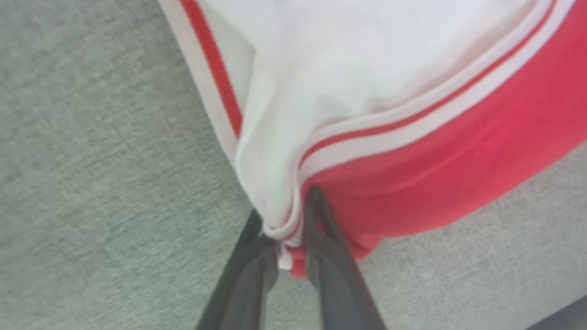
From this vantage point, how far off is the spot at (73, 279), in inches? 4.0 inches.
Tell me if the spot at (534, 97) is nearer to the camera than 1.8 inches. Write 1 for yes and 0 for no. 0
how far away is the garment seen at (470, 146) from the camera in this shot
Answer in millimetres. 100 millimetres.
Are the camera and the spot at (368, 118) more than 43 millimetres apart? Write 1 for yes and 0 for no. 1
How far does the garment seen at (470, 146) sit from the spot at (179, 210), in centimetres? 9.7 centimetres.
